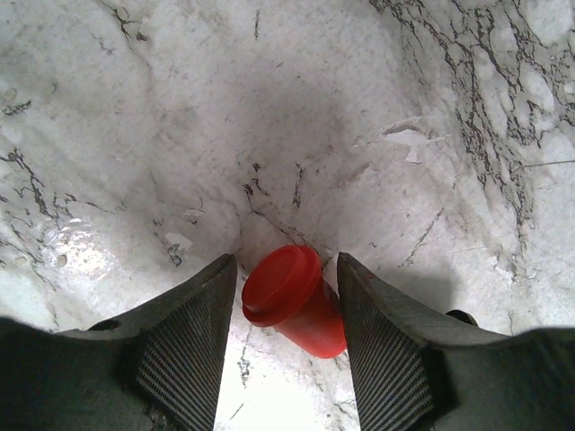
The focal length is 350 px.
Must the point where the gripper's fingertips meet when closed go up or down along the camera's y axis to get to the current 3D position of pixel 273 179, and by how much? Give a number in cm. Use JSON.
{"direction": "up", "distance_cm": 3.4}

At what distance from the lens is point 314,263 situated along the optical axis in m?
0.130

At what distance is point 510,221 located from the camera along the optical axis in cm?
16.9

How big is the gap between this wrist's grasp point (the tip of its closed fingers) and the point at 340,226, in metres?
0.033

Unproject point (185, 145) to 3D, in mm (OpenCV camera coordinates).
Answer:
(-41, -29, 140)

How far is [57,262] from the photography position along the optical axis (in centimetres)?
14.2

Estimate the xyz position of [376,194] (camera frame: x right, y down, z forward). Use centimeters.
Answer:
(4.0, -1.0, 15.6)

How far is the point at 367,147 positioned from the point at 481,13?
75mm

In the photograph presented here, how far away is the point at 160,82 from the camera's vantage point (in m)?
0.135

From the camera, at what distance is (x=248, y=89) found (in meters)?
0.140

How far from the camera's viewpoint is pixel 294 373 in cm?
16.7

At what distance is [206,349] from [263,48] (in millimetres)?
112

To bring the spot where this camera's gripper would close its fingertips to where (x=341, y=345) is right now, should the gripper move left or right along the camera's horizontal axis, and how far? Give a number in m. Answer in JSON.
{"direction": "right", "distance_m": 0.028}

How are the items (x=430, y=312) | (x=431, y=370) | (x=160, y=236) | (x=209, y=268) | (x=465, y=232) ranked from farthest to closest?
(x=465, y=232), (x=160, y=236), (x=209, y=268), (x=430, y=312), (x=431, y=370)

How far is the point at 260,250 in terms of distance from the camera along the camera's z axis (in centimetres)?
15.3

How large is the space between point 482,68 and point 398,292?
0.114m

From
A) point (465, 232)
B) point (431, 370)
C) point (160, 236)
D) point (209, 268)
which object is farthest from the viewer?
point (465, 232)

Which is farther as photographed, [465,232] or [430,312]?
[465,232]

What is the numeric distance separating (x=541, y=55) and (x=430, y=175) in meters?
0.072

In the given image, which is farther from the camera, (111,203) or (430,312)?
(111,203)

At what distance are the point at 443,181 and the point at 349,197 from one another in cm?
4.5

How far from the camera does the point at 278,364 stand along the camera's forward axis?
0.164 meters

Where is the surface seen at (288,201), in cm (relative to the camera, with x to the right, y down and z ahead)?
(0.1, -0.7, 15.1)

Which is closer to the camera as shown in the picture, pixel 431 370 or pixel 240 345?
pixel 431 370

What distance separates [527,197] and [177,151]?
0.163m

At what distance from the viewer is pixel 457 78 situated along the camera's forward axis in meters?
0.152

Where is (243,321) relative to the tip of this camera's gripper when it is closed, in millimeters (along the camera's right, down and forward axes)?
(-13, 29, 8)
